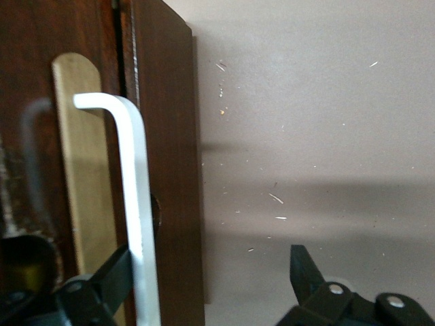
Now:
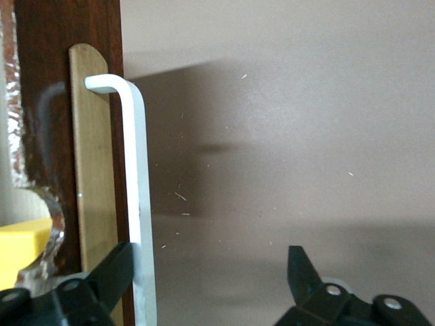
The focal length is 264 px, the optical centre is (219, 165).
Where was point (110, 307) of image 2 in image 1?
on the gripper
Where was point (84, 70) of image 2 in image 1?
moved
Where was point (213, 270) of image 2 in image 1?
hidden
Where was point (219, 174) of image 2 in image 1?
[329, 177]
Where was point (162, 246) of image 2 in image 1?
[248, 249]
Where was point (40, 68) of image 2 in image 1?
moved
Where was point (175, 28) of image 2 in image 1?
out of view
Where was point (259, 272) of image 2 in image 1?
[366, 282]
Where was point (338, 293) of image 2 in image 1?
on the gripper
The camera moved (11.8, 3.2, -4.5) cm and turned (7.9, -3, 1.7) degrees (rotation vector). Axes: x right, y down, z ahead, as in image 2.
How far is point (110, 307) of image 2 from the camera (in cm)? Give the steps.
In image 1: it moves with the camera, so can't triangulate
Depth by eye ≈ 9.0 cm
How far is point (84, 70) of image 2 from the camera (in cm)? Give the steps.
In image 1: it moved, so can't triangulate
Depth by eye ≈ 14.9 cm
